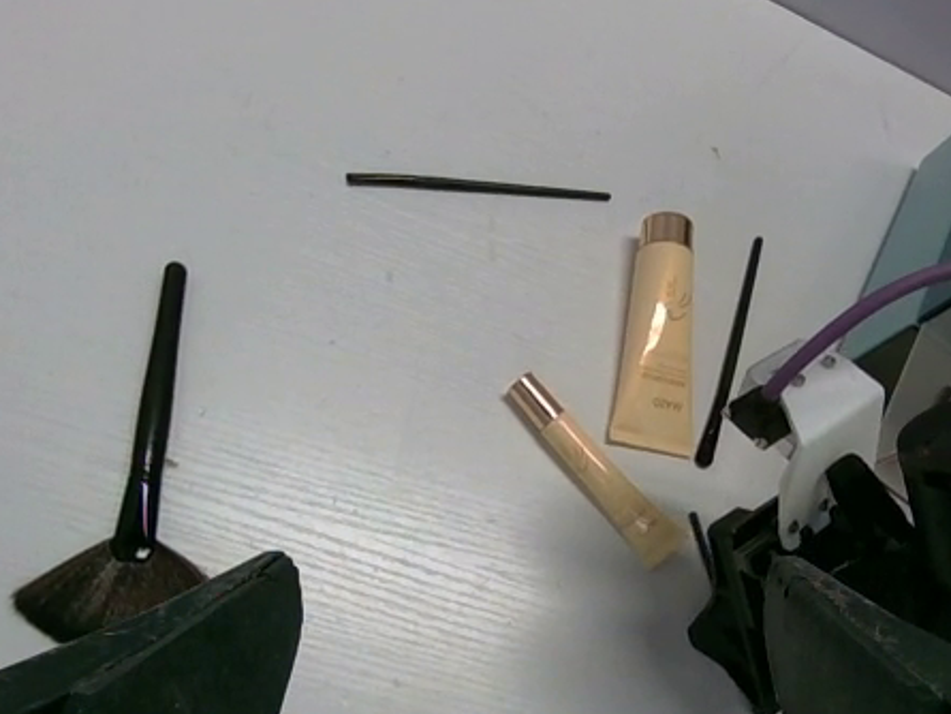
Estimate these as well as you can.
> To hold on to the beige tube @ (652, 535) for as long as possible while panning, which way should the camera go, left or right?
Right
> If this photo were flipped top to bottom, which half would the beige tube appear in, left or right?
Right
